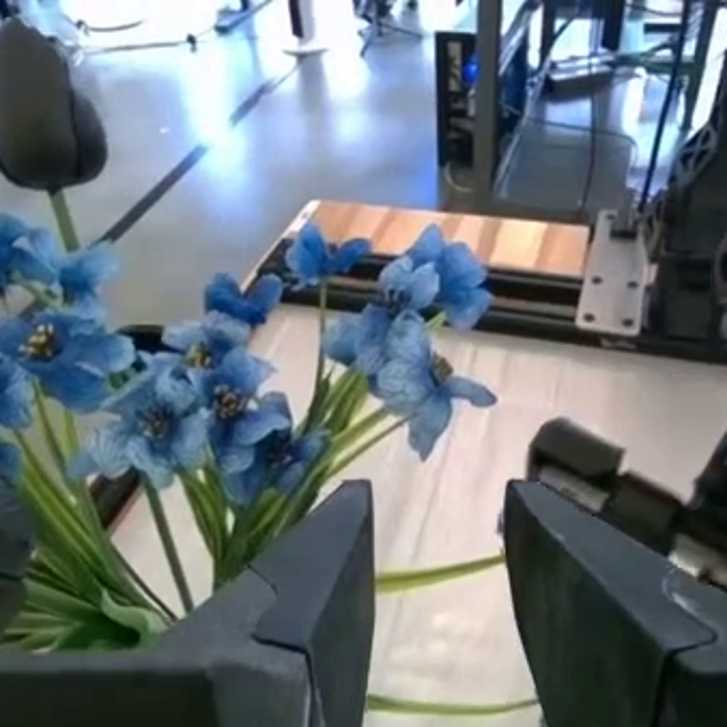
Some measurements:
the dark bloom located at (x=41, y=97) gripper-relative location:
left: 10.7 centimeters, up: 6.8 centimeters, forward: 12.0 centimeters
